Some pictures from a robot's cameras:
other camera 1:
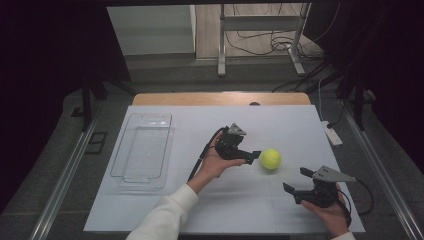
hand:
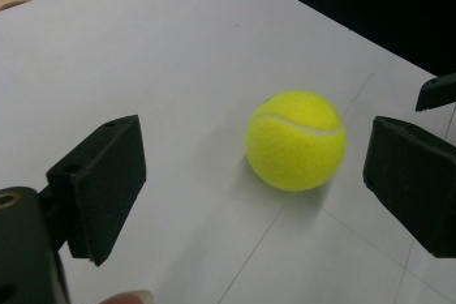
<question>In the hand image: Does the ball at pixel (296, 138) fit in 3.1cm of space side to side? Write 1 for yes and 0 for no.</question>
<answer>0</answer>
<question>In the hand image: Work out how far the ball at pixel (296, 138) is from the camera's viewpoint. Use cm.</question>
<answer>16.1cm</answer>
